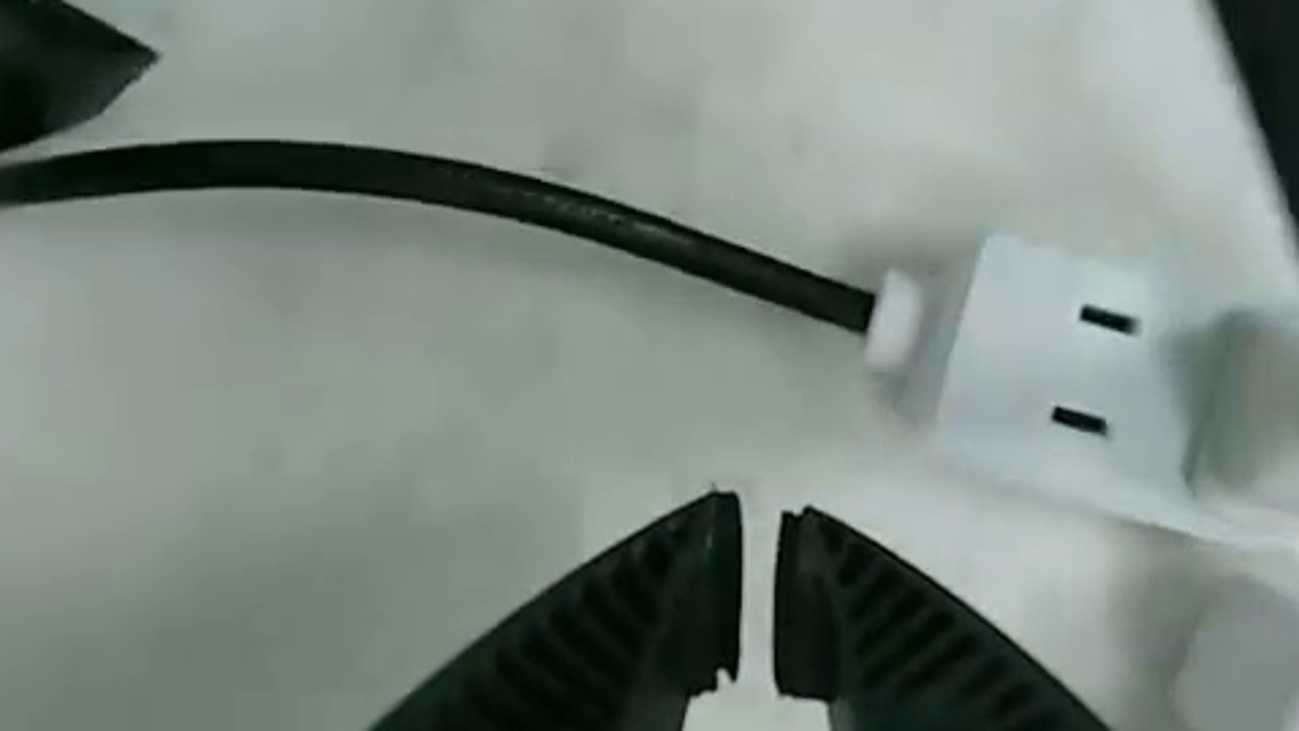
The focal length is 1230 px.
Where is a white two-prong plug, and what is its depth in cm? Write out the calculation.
Location: (1082, 381)
Edge pixels: (1082, 503), (1143, 275)
Apparent span = sqrt((1143 - 1082)**2 + (503 - 275)**2) = 236 px
True span ~ 2.9 cm
Depth = focal length * true span / apparent span = 1230 * 2.9 / 236 = 15.1 cm
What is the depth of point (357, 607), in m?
0.160
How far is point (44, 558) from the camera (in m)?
0.159
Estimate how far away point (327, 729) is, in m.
0.160
